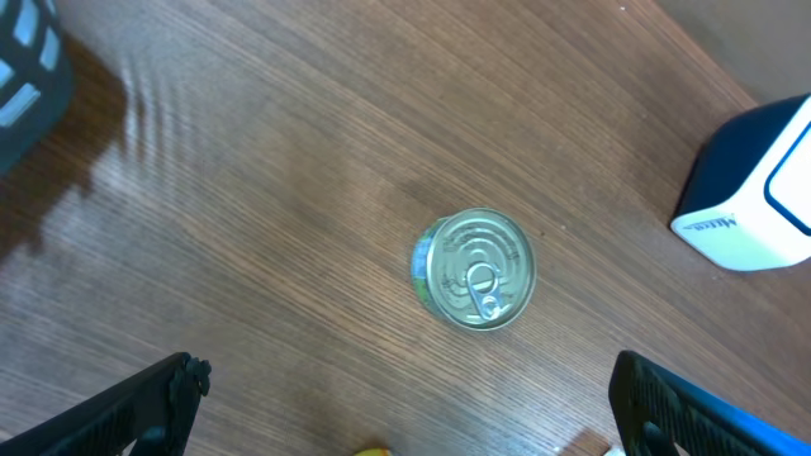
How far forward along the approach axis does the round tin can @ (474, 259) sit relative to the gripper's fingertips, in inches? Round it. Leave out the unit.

6

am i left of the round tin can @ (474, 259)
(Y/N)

Y

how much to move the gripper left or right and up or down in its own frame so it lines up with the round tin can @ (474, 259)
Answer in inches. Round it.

2 right; 2 down

